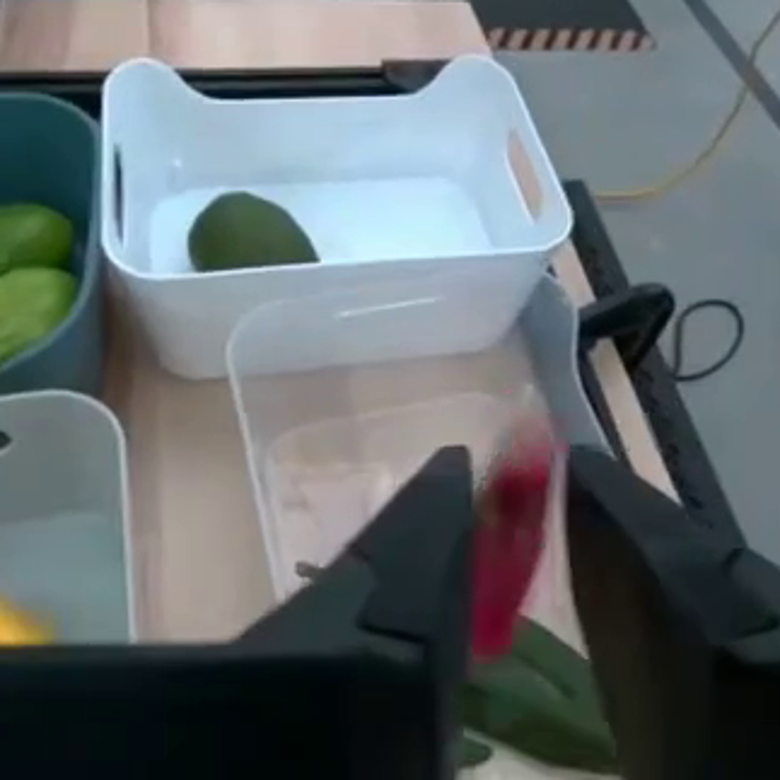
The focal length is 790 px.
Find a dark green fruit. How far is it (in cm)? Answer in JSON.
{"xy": [254, 230], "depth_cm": 35.5}
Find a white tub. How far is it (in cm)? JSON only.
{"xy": [341, 274], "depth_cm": 31.5}
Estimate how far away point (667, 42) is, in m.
2.29
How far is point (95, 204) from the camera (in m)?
0.31
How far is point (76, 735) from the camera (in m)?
0.04
